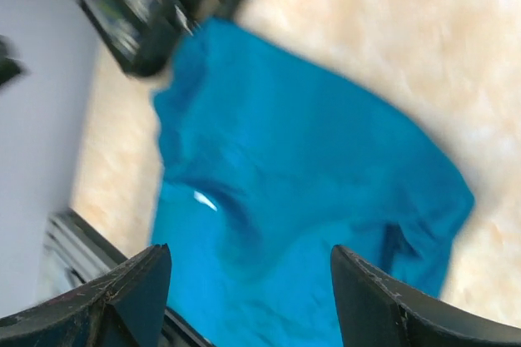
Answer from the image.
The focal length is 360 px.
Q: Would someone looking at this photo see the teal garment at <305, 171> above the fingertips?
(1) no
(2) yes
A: 2
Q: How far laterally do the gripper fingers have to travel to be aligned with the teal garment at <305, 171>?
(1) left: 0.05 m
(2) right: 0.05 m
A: 2
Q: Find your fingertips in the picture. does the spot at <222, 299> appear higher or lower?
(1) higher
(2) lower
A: 2
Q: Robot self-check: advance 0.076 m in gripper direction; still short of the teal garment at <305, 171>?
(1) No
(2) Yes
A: 2
